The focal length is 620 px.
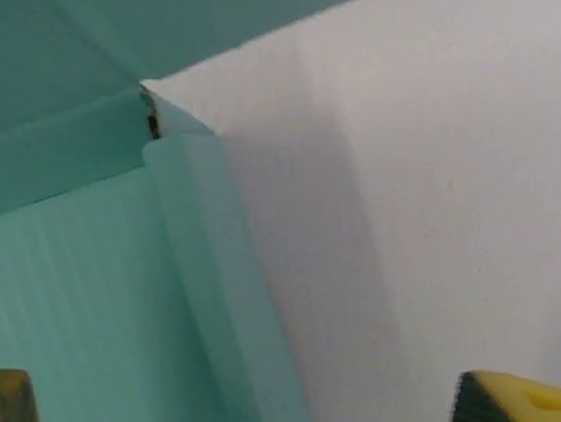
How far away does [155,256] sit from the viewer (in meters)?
0.132

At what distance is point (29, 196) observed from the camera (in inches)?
4.80

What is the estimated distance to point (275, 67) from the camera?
130mm

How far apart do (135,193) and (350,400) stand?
0.064 m

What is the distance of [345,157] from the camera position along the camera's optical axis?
0.434 feet

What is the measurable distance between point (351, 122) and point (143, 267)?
2.14 inches

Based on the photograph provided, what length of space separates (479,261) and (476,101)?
34mm

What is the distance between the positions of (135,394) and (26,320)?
2.9cm

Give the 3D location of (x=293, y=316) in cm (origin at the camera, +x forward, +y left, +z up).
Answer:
(13.5, -0.3, -2.3)

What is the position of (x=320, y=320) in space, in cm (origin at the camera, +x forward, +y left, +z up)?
(13.5, -0.8, -2.3)

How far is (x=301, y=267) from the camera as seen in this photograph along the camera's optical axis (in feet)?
0.440

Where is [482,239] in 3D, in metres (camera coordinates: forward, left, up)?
(0.135, -0.043, -0.006)

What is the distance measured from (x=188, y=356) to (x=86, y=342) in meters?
0.023

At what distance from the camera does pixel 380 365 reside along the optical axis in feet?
0.449

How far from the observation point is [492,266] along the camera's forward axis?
135mm

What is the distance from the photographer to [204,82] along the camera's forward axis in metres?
0.130

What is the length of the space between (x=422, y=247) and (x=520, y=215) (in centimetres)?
2.2

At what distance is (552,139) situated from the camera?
0.436ft
